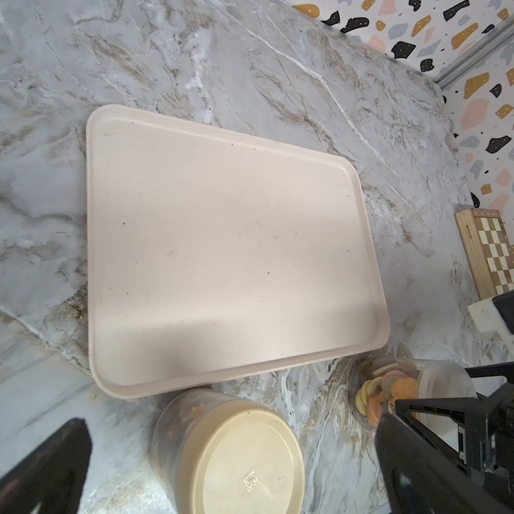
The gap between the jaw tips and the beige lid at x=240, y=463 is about 9.5 centimetres.
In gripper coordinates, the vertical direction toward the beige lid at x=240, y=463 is down.
